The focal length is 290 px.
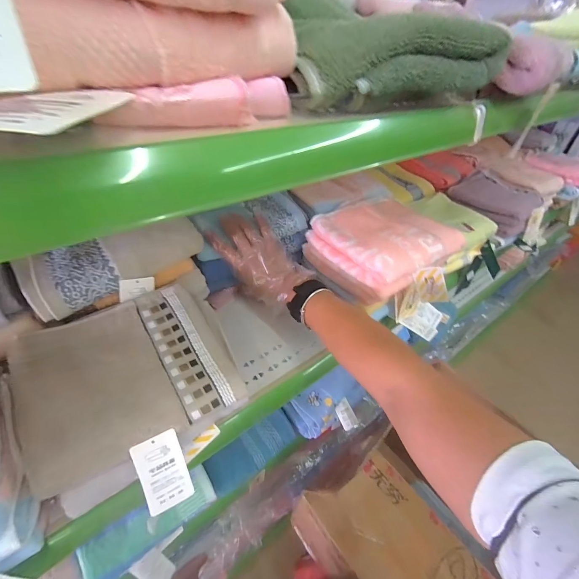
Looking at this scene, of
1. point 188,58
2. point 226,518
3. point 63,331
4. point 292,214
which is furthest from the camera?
point 226,518

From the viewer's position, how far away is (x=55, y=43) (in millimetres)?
103

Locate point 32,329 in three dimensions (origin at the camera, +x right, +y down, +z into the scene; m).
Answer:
(-0.280, 0.044, 0.315)

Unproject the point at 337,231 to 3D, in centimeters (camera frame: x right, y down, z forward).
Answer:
(7.5, -8.9, 44.9)

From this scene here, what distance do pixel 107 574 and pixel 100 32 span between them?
613mm

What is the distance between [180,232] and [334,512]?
558 mm

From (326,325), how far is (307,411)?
34.7 centimetres

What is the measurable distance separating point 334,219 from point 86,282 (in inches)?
13.73

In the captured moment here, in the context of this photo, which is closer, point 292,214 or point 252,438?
point 292,214

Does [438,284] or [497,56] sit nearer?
[497,56]

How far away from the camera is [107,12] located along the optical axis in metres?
0.109

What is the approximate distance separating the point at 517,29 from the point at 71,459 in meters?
0.861

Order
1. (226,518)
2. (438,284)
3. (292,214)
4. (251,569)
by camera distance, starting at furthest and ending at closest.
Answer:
(251,569) > (226,518) > (292,214) > (438,284)

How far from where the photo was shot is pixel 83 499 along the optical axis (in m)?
0.252

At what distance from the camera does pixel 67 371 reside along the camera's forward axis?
0.944ft

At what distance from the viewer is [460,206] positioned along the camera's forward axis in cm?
63.5

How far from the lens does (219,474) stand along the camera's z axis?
537mm

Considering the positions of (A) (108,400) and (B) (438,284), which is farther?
(B) (438,284)

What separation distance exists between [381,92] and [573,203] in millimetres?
1155

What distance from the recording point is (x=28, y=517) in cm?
24.2

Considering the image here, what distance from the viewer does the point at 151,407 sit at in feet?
0.908

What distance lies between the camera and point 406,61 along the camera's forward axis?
0.183 m

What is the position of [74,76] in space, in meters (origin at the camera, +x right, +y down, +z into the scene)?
(-0.083, -0.083, 0.112)
